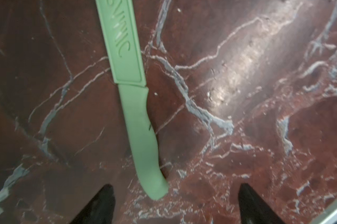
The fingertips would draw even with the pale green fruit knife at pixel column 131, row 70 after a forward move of 0.040 meters.
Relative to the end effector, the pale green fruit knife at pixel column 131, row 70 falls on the left.
